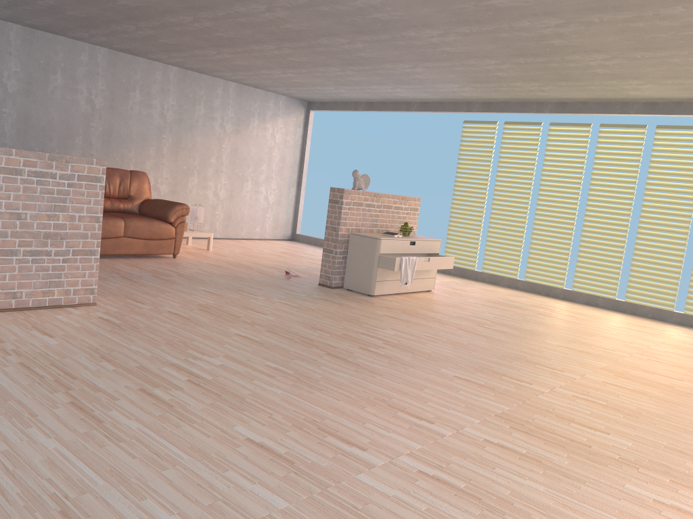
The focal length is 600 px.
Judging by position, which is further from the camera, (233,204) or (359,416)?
(233,204)

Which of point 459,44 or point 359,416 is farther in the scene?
point 459,44

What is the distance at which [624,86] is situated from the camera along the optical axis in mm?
6265

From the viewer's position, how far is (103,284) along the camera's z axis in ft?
16.9

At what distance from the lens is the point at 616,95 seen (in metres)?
6.79

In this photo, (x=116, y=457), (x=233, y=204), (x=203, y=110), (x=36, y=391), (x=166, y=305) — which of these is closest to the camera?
(x=116, y=457)

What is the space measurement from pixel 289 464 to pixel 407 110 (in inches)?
300

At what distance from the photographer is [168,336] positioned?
3.81 metres

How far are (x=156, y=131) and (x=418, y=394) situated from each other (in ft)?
21.5

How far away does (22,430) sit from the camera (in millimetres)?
2305

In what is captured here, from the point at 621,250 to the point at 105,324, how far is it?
590 cm

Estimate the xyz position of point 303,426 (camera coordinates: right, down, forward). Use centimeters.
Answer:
(-19, 74, 268)

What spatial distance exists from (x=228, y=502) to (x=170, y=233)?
17.4ft

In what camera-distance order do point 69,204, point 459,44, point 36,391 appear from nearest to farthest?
point 36,391 → point 69,204 → point 459,44

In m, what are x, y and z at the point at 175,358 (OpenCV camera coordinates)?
(-0.97, 0.56, 3.40)

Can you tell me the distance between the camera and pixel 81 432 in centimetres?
235

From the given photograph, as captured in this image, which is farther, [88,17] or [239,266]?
[239,266]

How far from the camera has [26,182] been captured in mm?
3883

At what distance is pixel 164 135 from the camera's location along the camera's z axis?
28.2ft

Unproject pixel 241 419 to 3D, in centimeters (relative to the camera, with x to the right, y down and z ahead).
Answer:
(-47, 71, 267)

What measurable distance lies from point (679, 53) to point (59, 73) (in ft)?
22.2

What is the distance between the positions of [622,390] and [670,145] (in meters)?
4.11

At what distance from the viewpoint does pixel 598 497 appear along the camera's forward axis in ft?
7.70
